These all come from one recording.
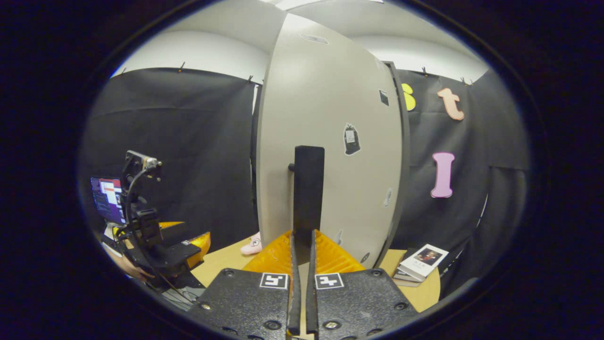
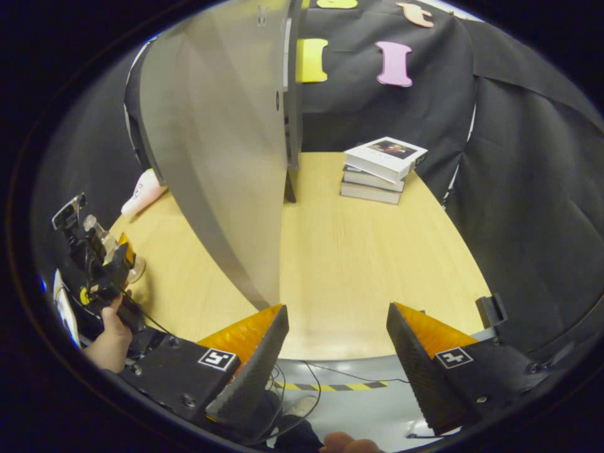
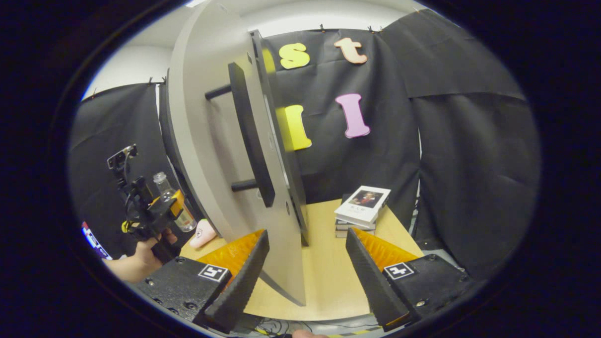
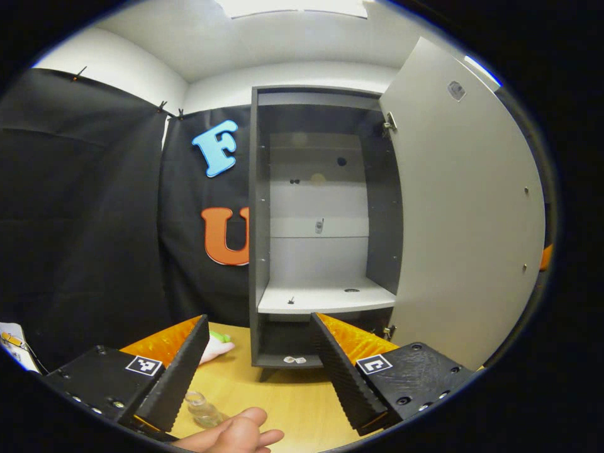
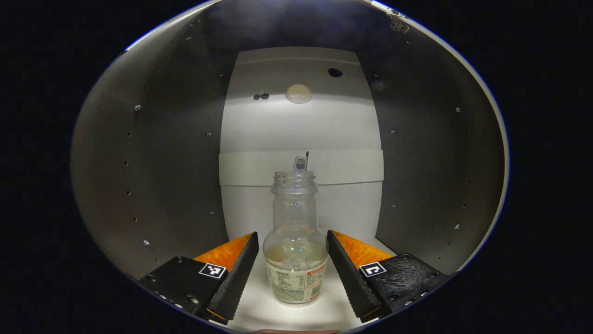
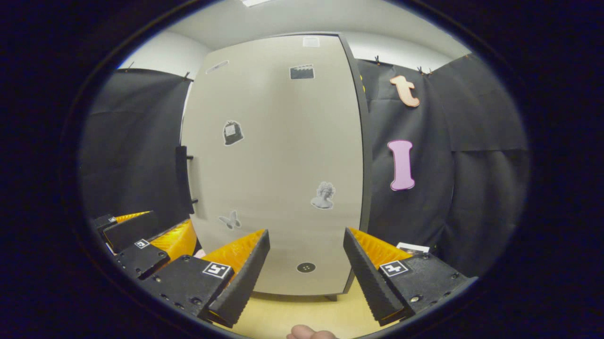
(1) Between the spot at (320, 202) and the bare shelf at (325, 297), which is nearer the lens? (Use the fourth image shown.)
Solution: the bare shelf at (325, 297)
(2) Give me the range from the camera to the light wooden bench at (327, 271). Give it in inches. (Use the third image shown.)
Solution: 16.0 inches
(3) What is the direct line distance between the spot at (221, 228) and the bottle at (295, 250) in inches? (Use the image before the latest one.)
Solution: 9.2 inches
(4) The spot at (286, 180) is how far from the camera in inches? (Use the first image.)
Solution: 5.9 inches
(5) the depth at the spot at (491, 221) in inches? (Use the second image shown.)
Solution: 23.1 inches
